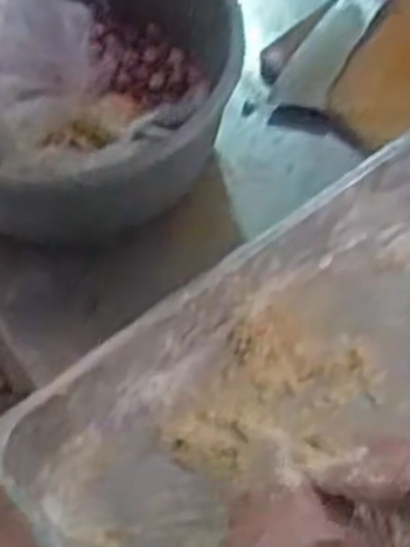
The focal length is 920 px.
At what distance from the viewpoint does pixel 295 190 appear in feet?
3.31

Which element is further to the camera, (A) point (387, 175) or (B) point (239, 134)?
(B) point (239, 134)

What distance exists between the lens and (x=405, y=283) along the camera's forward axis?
2.865ft

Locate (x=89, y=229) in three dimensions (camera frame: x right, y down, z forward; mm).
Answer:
(-114, -42, 937)

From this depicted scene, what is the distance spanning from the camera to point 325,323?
84.8 centimetres

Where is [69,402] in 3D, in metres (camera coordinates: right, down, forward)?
(-0.116, 0.110, 0.783)

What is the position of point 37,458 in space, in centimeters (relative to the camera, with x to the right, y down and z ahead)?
(-13.9, 15.3, 75.4)

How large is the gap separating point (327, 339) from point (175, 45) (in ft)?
1.22

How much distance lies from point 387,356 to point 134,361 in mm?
227

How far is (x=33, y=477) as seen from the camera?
29.50 inches

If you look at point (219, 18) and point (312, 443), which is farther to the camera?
point (219, 18)

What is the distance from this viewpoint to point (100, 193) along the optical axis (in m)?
0.89

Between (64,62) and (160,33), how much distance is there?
4.41 inches

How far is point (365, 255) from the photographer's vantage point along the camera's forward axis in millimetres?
890

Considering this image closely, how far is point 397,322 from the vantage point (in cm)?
84.8

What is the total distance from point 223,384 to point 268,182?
0.28 metres

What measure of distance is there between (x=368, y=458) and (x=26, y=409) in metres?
0.30

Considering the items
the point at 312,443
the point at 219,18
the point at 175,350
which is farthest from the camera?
the point at 219,18

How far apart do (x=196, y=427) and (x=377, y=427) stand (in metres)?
0.16

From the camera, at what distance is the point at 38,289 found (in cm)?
95.9

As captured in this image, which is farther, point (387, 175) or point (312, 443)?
point (387, 175)

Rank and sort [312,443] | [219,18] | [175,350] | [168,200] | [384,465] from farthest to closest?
[219,18] → [168,200] → [175,350] → [312,443] → [384,465]

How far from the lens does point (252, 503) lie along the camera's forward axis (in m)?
0.76
